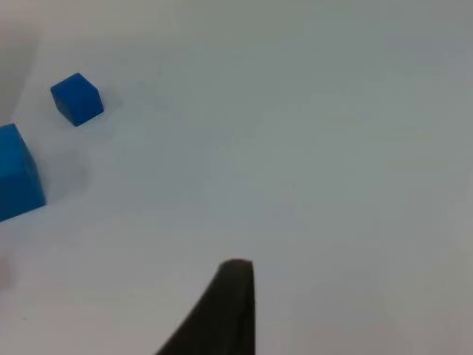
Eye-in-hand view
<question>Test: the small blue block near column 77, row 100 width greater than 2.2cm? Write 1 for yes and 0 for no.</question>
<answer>1</answer>
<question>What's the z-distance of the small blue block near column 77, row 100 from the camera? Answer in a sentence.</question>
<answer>In camera coordinates, the small blue block near column 77, row 100 has a depth of 49.8cm.</answer>
